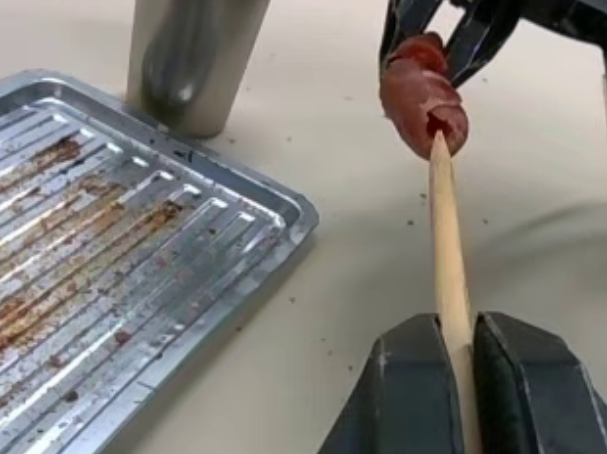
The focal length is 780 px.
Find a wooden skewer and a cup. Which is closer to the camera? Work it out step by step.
Wooden skewer: at (447, 261), depth: about 12.6 cm
Cup: at (198, 16), depth: about 32.0 cm
Comparison: 12.6 < 32.0
Answer: wooden skewer
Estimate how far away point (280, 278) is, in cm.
30.2
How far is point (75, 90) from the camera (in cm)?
33.5
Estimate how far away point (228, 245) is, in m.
0.298
